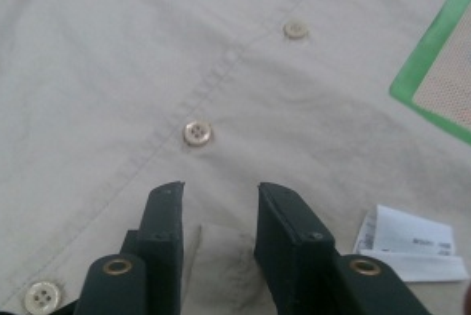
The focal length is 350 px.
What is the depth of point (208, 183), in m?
0.125
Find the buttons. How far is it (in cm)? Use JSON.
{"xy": [198, 133], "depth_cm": 13.3}
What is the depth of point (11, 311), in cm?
10.4
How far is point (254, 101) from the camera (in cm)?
14.0
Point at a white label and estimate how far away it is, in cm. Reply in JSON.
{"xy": [406, 242], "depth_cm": 12.0}
